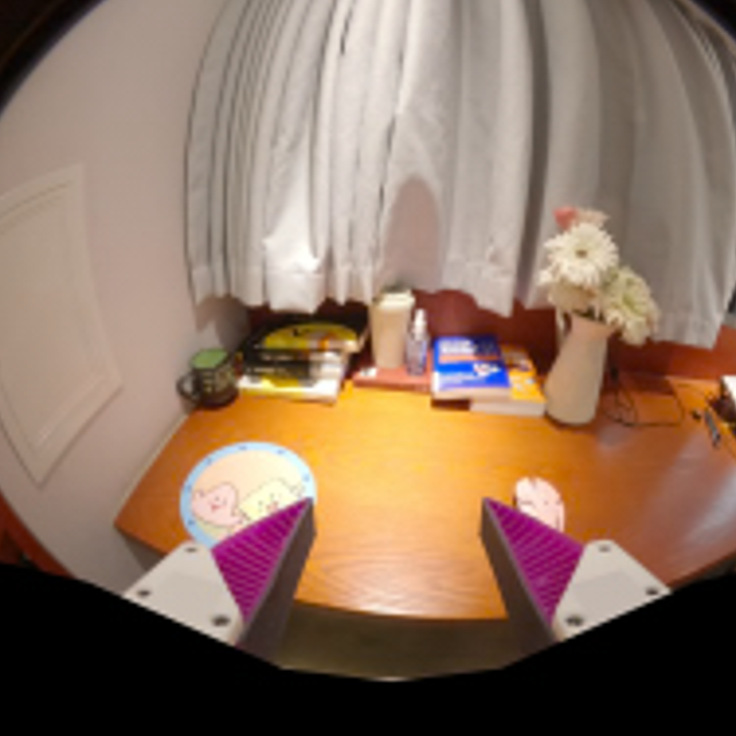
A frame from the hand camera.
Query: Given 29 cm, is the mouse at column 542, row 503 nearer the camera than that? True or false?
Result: false
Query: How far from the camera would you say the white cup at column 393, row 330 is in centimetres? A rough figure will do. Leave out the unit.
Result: 66
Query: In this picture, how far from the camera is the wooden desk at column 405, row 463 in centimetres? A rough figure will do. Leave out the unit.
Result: 52
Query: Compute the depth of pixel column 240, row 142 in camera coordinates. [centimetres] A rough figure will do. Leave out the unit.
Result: 48
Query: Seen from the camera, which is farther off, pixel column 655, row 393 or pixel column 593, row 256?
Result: pixel column 655, row 393
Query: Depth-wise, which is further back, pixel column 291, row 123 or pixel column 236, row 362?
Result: pixel column 236, row 362
